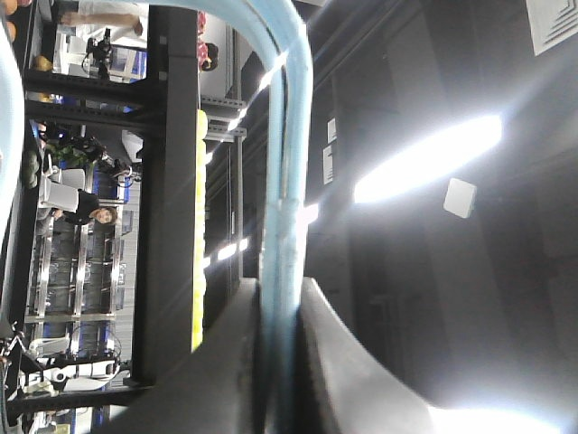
the surface at column 116, row 395 distance to camera (m) ... 1.4
the surface at column 173, row 106 depth beyond the surface at column 270, row 310 (m) ... 1.3
d_depth(the surface at column 160, row 330, the surface at column 333, row 418) (m) ... 1.2
the surface at column 260, row 22 distance from viewpoint (m) ... 0.1
lens-to-surface at column 458, row 193 distance (m) ... 2.8
measured distance the surface at column 173, row 106 to the surface at column 333, row 418 (m) ... 1.4
direct distance the surface at column 260, row 22–the surface at column 160, row 330 (m) ... 1.3
